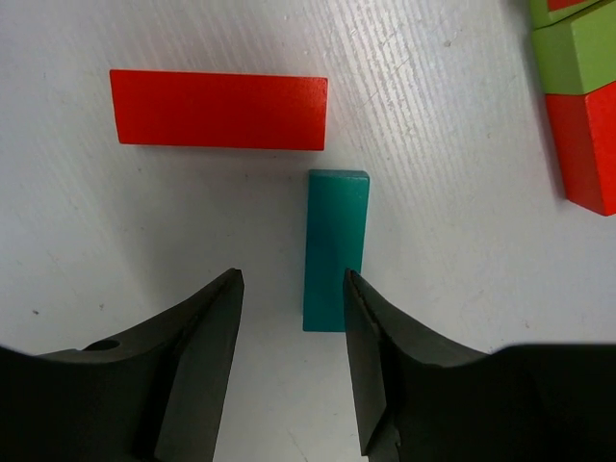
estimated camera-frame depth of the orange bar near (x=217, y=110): 133 millimeters
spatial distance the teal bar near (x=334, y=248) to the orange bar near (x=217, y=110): 74 millimeters
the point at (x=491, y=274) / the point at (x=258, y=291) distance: 114 millimeters
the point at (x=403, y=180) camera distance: 166 millimeters
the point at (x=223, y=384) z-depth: 122 millimeters
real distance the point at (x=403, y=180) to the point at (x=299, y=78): 65 millimeters
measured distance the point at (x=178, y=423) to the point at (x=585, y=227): 189 millimeters
